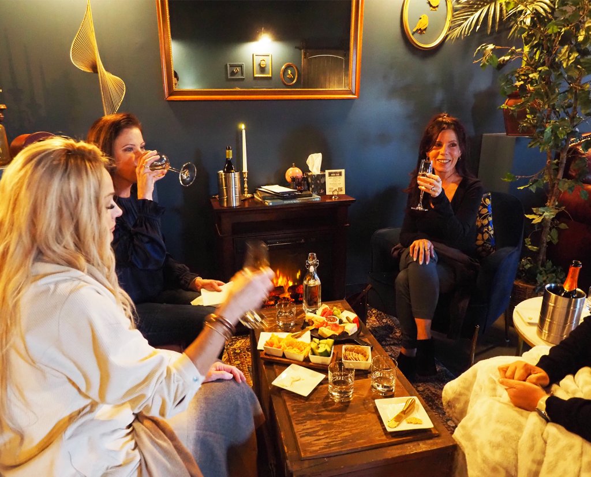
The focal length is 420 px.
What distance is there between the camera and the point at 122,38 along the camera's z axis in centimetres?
252

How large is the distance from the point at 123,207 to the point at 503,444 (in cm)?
164

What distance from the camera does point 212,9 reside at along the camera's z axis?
260cm

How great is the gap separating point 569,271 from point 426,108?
1.94 meters

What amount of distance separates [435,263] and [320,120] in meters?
1.34

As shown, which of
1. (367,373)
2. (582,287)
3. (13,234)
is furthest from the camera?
(582,287)

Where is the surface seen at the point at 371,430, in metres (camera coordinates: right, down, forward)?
(0.22, 0.54, 1.18)

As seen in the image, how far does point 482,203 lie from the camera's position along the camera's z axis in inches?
94.3

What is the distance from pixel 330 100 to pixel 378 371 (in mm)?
2094

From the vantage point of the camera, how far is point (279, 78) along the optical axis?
9.17 ft

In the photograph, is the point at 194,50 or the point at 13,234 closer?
the point at 13,234

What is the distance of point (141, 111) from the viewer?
2.66 m

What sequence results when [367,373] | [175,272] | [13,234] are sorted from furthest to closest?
[175,272] → [367,373] → [13,234]

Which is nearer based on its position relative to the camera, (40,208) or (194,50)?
(40,208)

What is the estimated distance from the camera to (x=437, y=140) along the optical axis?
7.69 feet

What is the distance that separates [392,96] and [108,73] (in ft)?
6.16

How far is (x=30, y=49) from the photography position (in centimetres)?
242

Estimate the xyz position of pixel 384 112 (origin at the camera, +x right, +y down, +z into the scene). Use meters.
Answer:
(0.64, -0.91, 3.04)

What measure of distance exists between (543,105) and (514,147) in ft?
1.55

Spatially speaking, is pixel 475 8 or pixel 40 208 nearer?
pixel 40 208

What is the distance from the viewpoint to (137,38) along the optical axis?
255cm

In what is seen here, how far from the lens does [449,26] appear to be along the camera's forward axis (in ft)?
9.65

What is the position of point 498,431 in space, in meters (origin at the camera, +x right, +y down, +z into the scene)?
(0.55, 0.52, 1.14)
